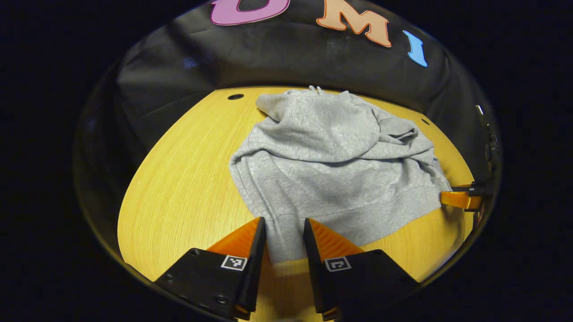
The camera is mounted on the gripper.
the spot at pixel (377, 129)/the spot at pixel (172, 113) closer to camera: The spot at pixel (377, 129).
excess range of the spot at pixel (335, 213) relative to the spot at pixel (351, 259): 86mm.
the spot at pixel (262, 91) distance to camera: 440mm.
